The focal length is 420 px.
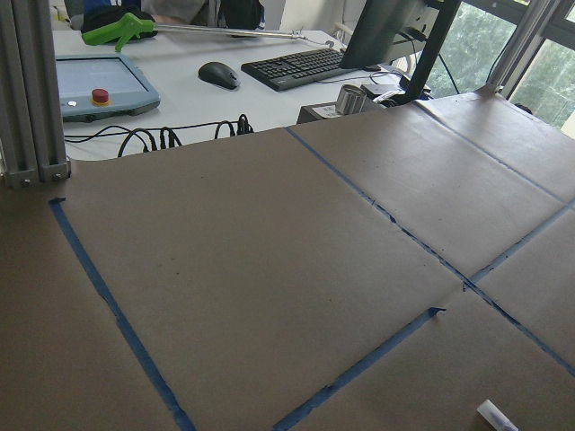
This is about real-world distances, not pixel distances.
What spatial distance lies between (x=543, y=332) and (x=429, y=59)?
787mm

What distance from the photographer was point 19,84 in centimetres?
40.3

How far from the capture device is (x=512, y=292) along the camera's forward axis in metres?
0.565

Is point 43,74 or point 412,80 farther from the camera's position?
point 412,80

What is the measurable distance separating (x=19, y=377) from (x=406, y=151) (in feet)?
2.275

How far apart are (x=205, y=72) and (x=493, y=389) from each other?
0.907m

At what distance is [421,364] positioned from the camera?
439 millimetres

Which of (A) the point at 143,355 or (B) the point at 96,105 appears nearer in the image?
(A) the point at 143,355

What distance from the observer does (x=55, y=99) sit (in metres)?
0.436

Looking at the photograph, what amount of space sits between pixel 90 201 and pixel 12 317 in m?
0.166

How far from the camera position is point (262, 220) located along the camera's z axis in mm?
547

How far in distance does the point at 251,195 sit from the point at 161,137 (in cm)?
22.1

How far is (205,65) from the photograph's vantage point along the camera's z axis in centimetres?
104.5

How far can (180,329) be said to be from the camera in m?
0.399

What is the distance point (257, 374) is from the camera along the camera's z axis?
1.261 feet

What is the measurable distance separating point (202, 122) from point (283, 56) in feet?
1.796

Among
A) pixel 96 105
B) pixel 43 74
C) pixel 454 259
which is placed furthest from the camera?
pixel 96 105

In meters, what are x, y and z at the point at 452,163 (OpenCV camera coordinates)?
(0.319, -0.105, 0.811)

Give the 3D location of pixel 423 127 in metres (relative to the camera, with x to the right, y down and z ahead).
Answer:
(0.296, -0.199, 0.913)

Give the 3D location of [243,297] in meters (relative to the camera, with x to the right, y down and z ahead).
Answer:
(-0.047, 0.085, 0.446)

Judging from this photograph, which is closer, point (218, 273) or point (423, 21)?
point (218, 273)

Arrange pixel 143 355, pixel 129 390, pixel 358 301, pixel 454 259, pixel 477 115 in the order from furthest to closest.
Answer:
pixel 477 115
pixel 454 259
pixel 358 301
pixel 143 355
pixel 129 390

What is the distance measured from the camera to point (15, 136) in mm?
434
